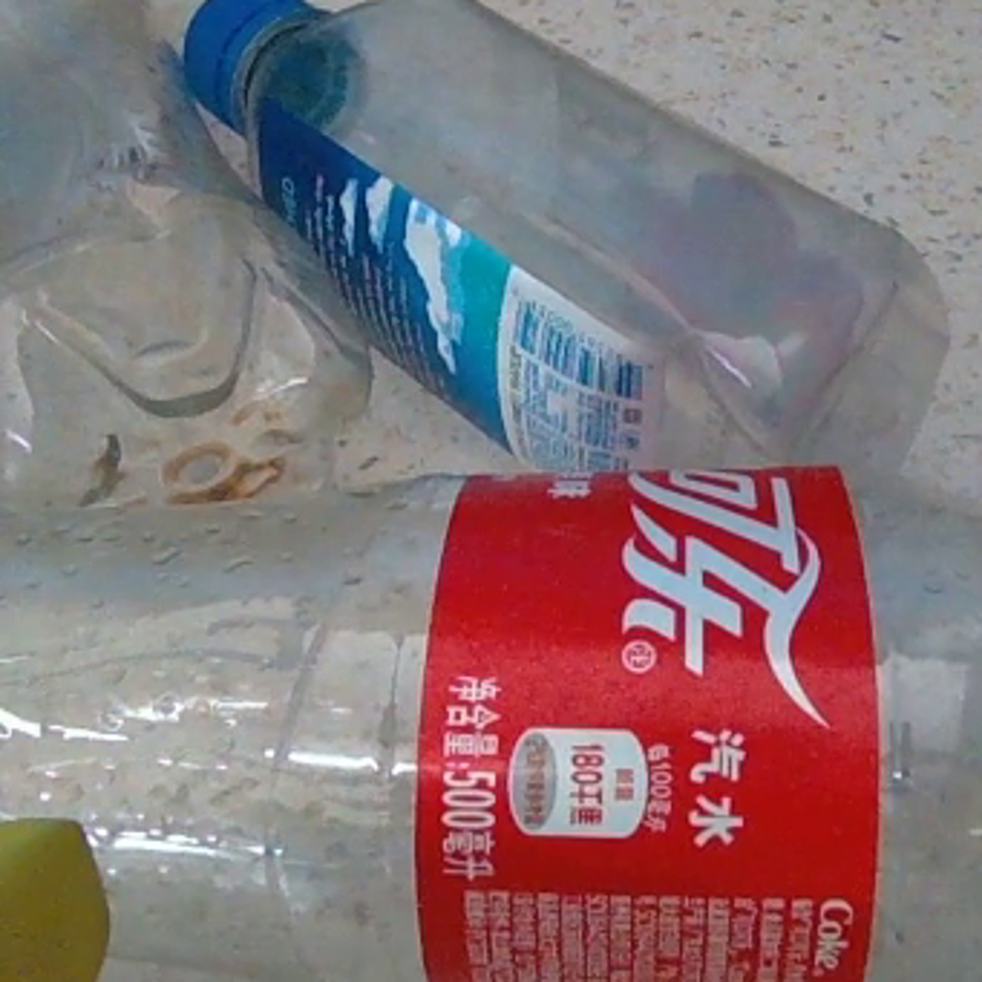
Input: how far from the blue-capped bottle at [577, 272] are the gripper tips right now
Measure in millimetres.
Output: roughly 91mm
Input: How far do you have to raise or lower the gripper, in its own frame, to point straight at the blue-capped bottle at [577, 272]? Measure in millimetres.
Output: 25mm up
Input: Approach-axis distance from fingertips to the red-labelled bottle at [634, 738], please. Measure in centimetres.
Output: roughly 1.7cm
